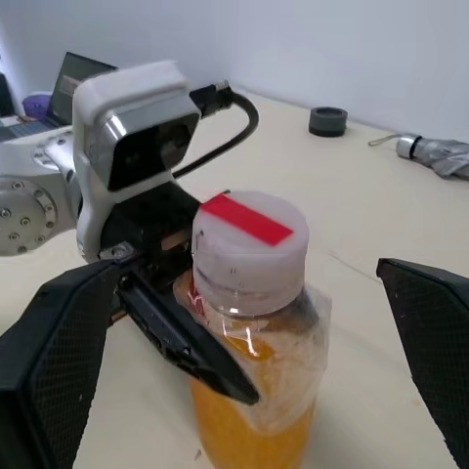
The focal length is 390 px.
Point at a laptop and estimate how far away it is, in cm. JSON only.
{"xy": [76, 68], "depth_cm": 96.0}
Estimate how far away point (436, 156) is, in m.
0.525
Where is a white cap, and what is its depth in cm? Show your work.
Pixel: (246, 276)
Endpoints: (193, 253), (305, 253)
Span in pixels = 305 - 193 = 112 px
True span ≈ 3.8 cm
Distance from the camera = focal length * true span / span in pixels = 390 * 3.8 / 112 = 13.2 cm
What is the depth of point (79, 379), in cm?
7.4
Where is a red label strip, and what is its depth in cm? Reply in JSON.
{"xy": [227, 209], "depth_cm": 13.7}
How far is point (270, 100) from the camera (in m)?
0.817
